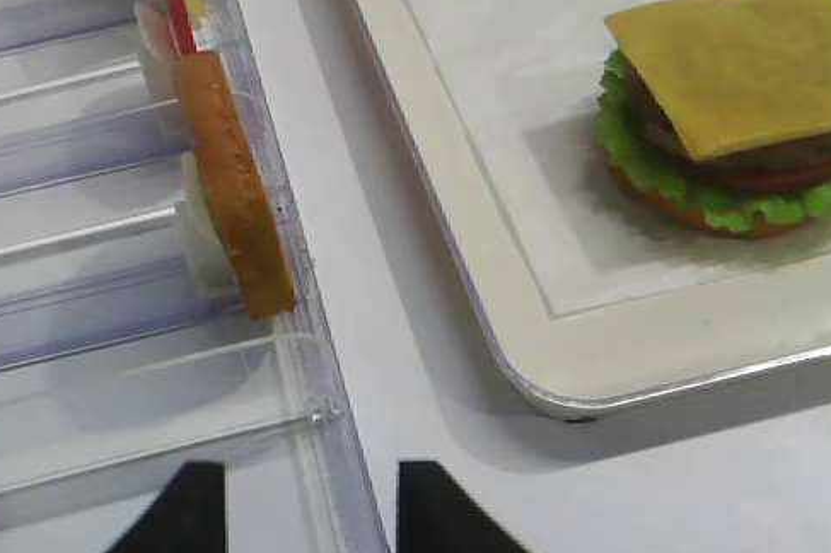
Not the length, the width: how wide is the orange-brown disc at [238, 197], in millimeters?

approximately 20 mm

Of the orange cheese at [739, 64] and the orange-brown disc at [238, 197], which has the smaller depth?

the orange-brown disc

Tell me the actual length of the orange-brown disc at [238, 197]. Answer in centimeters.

approximately 10 cm

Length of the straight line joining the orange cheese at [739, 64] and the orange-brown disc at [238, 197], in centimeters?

approximately 20 cm

